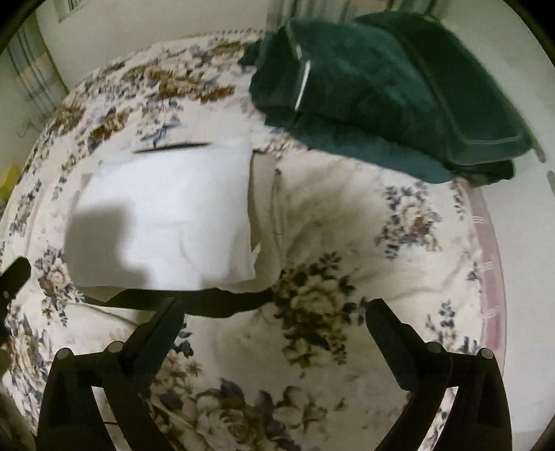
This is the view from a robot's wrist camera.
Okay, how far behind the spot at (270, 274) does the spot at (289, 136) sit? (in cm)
~23 centimeters

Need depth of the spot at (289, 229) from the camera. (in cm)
~42 centimeters

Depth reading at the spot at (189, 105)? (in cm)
~51 centimeters

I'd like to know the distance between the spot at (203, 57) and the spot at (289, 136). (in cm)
~58 centimeters

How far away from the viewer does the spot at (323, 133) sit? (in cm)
~45 centimeters

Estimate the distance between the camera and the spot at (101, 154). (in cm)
~44 centimeters

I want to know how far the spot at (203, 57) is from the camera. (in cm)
~64 centimeters

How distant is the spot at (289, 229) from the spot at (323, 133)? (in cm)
~23 centimeters

